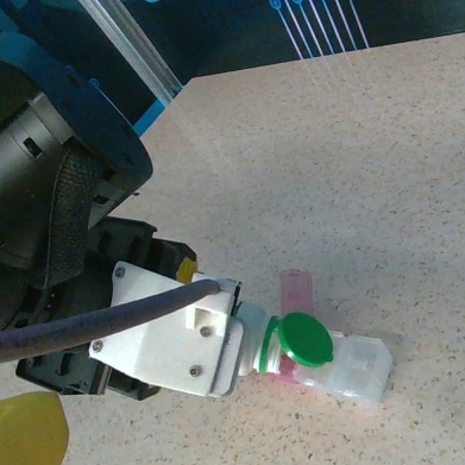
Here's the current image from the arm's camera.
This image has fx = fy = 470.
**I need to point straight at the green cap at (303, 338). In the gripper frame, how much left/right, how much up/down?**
Move 7 millimetres right and 102 millimetres down.

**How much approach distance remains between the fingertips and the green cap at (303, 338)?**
About 156 millimetres along the axis.

